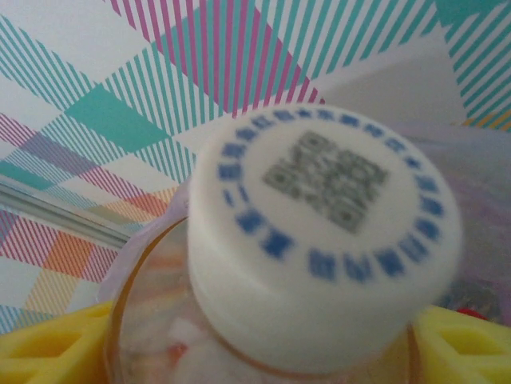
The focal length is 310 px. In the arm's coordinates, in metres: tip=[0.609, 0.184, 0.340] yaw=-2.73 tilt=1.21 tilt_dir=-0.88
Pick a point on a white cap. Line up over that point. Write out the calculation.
White cap: pixel (325, 227)
Where the gripper would land: (256, 311)
Error right in the image: about 0.038 m
Error up in the image: about 0.000 m
Image right, in the arm's axes = (cos(yaw), sin(yaw)) = (cos(-2.73), sin(-2.73)) = (-0.916, -0.400)
Image up, in the arm's axes = (-sin(yaw), cos(yaw)) = (0.400, -0.916)
Move = error right * image right + error up * image up = 0.038 * (-0.916, -0.400) + 0.000 * (0.400, -0.916) = (-0.035, -0.015) m
New position = tip + move = (0.609, 0.184) + (-0.035, -0.015) = (0.574, 0.169) m
Length of the move = sqrt((-0.035)^2 + (-0.015)^2) = 0.038 m
Lined up to begin with (within 0.02 m)? 0.038 >= 0.02, so no
